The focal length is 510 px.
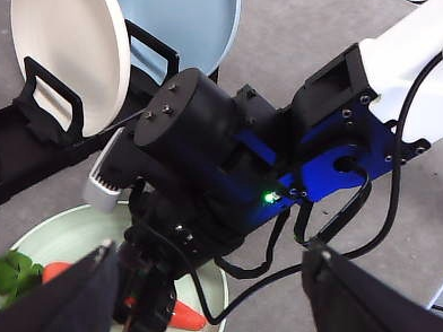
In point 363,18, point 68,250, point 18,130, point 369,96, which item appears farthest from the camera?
point 363,18

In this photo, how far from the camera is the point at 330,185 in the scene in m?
0.346

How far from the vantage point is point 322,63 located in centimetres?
74.5

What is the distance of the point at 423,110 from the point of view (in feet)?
1.002

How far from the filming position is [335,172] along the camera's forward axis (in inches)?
13.24

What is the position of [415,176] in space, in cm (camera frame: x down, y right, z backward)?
(1.2, 22.2, -59.5)

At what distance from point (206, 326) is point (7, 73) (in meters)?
0.450

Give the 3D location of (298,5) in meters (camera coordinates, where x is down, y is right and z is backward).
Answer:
(-0.270, 0.130, -0.863)

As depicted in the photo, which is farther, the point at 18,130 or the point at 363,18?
the point at 363,18

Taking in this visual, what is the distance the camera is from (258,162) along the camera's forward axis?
12.88 inches

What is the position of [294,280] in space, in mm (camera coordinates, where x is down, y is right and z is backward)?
(108, 68, -486)

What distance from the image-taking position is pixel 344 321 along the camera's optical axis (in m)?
0.104

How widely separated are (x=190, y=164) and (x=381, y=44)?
0.438ft

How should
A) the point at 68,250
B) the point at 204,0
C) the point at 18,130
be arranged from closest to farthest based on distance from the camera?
the point at 68,250, the point at 18,130, the point at 204,0

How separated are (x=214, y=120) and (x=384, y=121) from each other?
0.335 feet

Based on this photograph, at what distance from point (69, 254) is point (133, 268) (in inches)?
5.51

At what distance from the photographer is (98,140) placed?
58.0 centimetres

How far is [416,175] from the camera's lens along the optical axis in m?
0.597

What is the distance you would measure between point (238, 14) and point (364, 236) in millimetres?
295

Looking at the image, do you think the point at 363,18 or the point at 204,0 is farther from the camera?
the point at 363,18

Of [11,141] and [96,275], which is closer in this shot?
[96,275]

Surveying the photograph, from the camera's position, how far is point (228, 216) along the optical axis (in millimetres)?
342

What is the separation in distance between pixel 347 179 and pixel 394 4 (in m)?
0.659
